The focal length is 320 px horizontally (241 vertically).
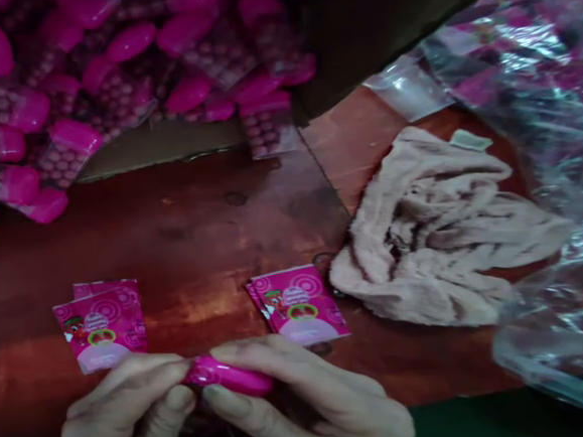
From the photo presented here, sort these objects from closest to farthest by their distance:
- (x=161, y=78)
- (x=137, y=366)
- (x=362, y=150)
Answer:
(x=137, y=366)
(x=161, y=78)
(x=362, y=150)

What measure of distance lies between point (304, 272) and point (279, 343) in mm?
110

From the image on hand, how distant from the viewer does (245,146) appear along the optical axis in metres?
0.29

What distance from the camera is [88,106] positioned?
0.773 feet

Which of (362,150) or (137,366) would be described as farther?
(362,150)

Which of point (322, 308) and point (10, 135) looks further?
point (322, 308)

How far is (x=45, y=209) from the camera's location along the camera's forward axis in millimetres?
197

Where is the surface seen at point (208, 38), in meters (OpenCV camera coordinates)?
(-0.053, -0.171, 0.237)

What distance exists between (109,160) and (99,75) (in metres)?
0.08

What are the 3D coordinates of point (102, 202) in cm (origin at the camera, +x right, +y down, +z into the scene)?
(-14.0, -1.9, 23.3)

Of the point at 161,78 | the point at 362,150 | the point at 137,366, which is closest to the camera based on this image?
the point at 137,366

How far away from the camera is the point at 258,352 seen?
0.16 metres

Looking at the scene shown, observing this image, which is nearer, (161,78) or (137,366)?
(137,366)

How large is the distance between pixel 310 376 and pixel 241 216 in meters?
0.16

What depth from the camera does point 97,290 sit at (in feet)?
0.69

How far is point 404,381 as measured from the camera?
286 millimetres

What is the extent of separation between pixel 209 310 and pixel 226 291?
23mm

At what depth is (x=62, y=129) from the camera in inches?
7.46

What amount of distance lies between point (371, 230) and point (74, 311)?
0.777 feet

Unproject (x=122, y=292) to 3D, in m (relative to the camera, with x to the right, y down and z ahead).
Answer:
(-0.114, 0.076, 0.218)

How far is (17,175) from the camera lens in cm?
17.1

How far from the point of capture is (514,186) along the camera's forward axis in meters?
0.35

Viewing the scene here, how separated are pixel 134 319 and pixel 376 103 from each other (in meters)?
0.31
